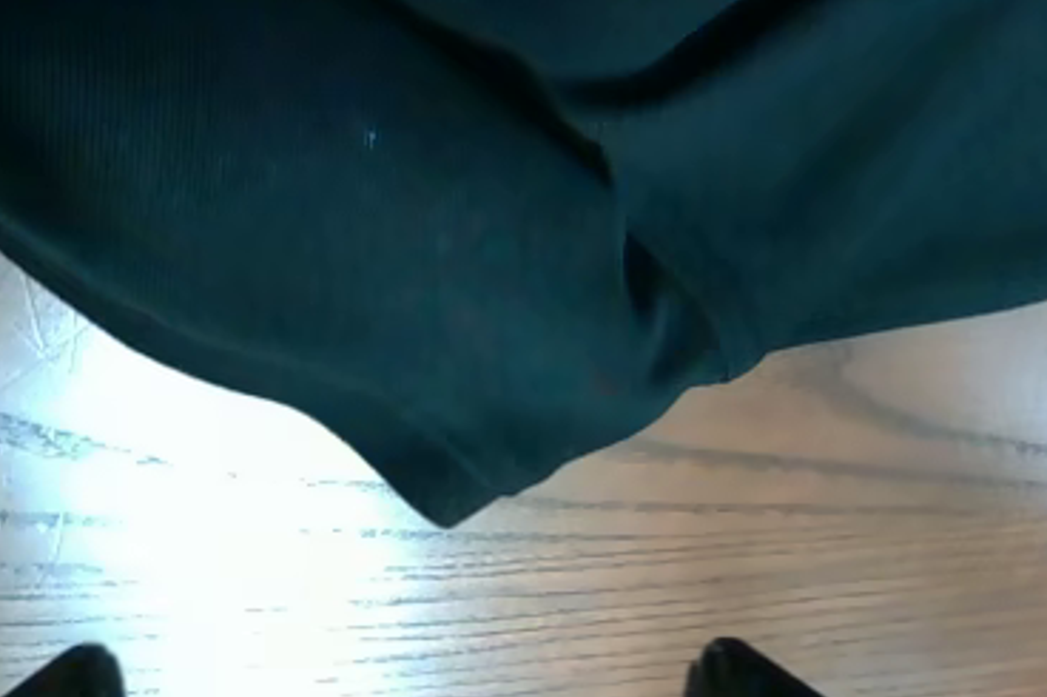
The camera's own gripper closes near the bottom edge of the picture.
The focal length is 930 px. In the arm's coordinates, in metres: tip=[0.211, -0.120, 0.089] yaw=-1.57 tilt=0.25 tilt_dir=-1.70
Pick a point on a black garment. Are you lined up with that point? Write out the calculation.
Black garment: at (530, 129)
Going straight down, the gripper lands at: (295, 363)
Offset right in the picture ~ 0.043 m
Offset up in the picture ~ 0.036 m
Picture right, in the arm's axes = (cos(yaw), sin(yaw)) = (cos(-1.57), sin(-1.57)) = (0.001, -1.000)
Picture up, in the arm's axes = (-sin(yaw), cos(yaw)) = (1.000, 0.001)
Move = offset right * picture right + offset up * picture up = 0.043 * (0.001, -1.000) + 0.036 * (1.000, 0.001) = (0.036, -0.043) m
Goal = tip + move = (0.211, -0.120) + (0.036, -0.043) = (0.247, -0.163) m
Length of the move = sqrt(0.036**2 + (-0.043)**2) = 0.056 m
Lined up (within 0.02 m)? 0.056 >= 0.02, so no
